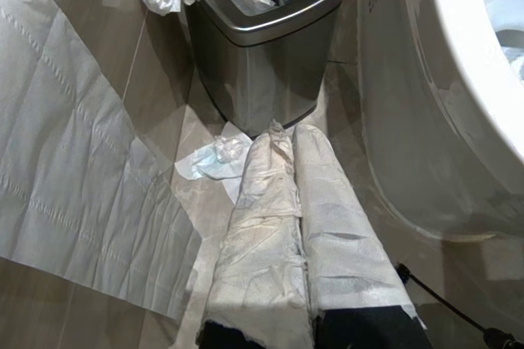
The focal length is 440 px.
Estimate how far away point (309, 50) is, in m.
0.631
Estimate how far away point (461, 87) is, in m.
0.367
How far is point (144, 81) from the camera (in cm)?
60.9
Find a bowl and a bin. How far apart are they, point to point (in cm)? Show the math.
Bowl: pixel (450, 36), depth: about 37.7 cm
Bin: pixel (267, 51), depth: about 59.0 cm
Gap across the image: about 15.4 cm
Depth gap = 59.0 - 37.7 = 21.3 cm
Total distance = sqrt(gap across the image^2 + depth gap^2) = sqrt(15.4^2 + 21.3^2) = 26.3 cm
